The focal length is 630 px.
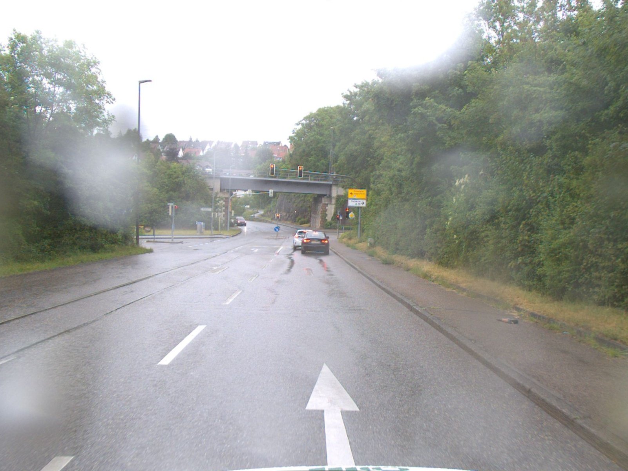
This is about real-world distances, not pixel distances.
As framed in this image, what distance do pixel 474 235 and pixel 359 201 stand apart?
35.0 m

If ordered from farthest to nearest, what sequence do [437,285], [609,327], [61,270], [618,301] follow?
1. [61,270]
2. [437,285]
3. [618,301]
4. [609,327]

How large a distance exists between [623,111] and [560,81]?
2.00 metres

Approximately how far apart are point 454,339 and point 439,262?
16566 mm

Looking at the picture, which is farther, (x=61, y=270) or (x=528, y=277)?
(x=61, y=270)

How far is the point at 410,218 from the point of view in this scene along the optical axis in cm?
3172

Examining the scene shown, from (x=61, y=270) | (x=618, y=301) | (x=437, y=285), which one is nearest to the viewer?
(x=618, y=301)

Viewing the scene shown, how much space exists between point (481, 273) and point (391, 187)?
1980cm

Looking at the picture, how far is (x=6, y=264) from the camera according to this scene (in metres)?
21.6

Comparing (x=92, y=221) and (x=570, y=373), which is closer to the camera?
(x=570, y=373)

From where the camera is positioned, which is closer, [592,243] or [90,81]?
[592,243]

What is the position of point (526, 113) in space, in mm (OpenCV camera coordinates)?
(6246, -3427, 18499)

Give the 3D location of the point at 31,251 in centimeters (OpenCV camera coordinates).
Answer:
(-1088, 60, 2463)

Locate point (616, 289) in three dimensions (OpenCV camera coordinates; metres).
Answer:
(5.31, 0.90, 11.03)

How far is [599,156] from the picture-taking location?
12.6 meters

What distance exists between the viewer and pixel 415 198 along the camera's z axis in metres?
30.4

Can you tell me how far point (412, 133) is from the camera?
88.2 ft

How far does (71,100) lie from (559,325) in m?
19.8

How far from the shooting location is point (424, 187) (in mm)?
29741

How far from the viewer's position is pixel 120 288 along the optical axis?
16.1 meters

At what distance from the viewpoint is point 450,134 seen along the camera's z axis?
25989 millimetres

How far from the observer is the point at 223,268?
25199 mm

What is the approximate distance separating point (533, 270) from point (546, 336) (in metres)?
5.68
